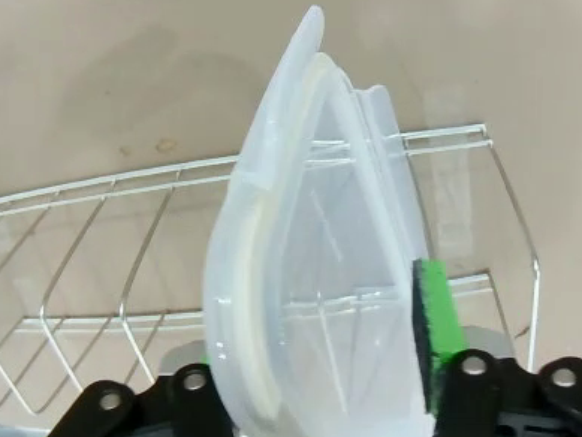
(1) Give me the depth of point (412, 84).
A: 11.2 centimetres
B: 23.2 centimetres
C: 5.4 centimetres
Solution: B
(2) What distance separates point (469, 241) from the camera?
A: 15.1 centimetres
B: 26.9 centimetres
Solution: B
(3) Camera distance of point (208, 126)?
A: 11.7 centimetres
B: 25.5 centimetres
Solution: B
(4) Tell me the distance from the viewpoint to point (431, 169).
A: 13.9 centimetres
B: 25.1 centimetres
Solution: B
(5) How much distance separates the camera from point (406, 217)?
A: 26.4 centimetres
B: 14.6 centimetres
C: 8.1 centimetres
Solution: A
